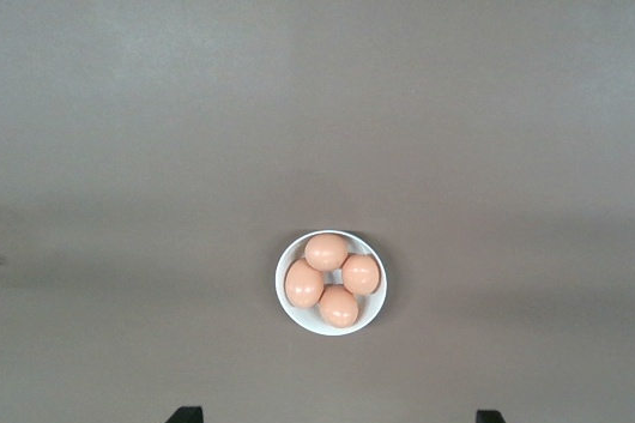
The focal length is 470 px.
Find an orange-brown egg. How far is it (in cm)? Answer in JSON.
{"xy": [360, 270], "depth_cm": 48.9}
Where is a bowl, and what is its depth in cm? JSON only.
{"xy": [369, 303], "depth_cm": 51.4}
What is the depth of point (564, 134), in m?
0.487
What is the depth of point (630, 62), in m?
0.465
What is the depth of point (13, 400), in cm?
60.7
